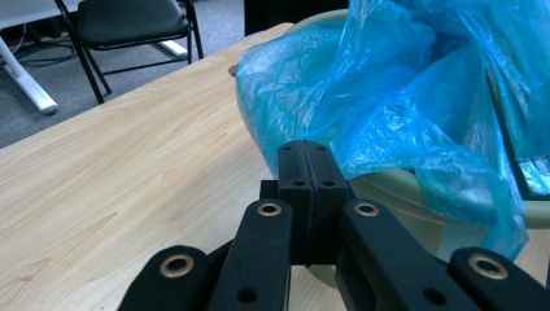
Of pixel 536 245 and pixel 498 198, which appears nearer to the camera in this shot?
pixel 498 198

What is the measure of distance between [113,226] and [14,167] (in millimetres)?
167

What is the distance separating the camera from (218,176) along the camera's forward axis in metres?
0.362

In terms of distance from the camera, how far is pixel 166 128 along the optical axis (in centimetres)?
41.6

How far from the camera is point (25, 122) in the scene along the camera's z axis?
125.0 centimetres

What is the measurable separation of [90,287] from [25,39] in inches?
80.47

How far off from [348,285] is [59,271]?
31.3 centimetres

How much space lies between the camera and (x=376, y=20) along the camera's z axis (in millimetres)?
169

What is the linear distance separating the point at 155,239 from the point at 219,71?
0.338m

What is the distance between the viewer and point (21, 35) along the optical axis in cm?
162.0

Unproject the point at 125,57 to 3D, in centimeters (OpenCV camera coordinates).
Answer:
(-87.5, -57.4, 163.4)

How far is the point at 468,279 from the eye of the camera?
2.12 inches

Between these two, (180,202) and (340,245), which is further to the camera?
(180,202)

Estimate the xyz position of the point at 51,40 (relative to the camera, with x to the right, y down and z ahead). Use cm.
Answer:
(-134.8, -69.4, 168.3)

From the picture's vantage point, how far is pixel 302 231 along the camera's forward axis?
82 mm

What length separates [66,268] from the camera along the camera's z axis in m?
0.275

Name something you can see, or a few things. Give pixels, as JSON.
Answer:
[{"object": "blue bag", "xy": [402, 103]}]

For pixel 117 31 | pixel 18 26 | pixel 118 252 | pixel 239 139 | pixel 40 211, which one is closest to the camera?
pixel 118 252
